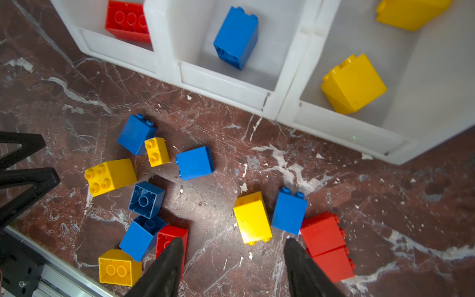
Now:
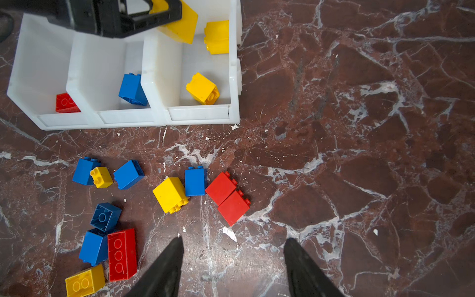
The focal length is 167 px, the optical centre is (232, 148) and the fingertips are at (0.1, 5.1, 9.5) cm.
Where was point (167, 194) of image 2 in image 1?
[253, 221]
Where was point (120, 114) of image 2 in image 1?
[213, 79]
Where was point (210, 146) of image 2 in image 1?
[320, 168]
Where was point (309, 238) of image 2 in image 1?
out of view
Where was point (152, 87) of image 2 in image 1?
[305, 65]
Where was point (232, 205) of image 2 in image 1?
[333, 263]
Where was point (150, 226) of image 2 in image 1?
[207, 233]
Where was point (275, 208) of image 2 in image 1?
[379, 281]
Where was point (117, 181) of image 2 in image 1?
[180, 167]
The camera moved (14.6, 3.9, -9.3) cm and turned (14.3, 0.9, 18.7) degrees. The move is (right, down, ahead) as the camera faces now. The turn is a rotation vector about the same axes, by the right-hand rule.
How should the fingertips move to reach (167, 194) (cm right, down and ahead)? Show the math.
In image 1: (253, 221)
Lens distortion: small
Without the rotation = (253, 221) rotated by (-14.3, -0.9, -18.7) degrees = (286, 264)
Parallax in x = 286 - 167 = 119 px
Pixels from centre = 286 - 232 = 54 px
Depth = (focal length * move right - pixels from centre * move ahead) / parallax = (167 * 14.6 - 54 * (-9.3)) / 119 = (2438.2 - (-502.2)) / 119 = 2940.4 / 119 = 24.7 cm
Right of the camera: about -9.6 cm
Down from the camera: about 6.4 cm
Offset = (right, down, depth) - fingertips = (-9.6, 6.4, 24.7) - (0.1, 5.1, 9.5) = (-9.7, 1.3, 15.2) cm
If I closed now, would that point be between the fingertips? no
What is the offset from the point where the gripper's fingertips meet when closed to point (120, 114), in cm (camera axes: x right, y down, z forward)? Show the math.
In image 1: (213, 79)
Lens distortion: small
Without the rotation = (213, 79) rotated by (-14.3, -0.9, -18.7) degrees = (198, 133)
Parallax in x = 198 - 120 = 78 px
Pixels from centre = 198 - 232 = -34 px
Depth = (focal length * move right - pixels from centre * move ahead) / parallax = (167 * 14.6 - (-34) * (-9.3)) / 78 = (2438.2 - 316.2) / 78 = 2122 / 78 = 27.2 cm
Right of the camera: about -18.3 cm
Down from the camera: about -5.2 cm
Offset = (right, down, depth) - fingertips = (-18.3, -5.2, 27.2) - (0.1, 5.1, 9.5) = (-18.4, -10.3, 17.7) cm
If I closed now, would that point be between the fingertips? no
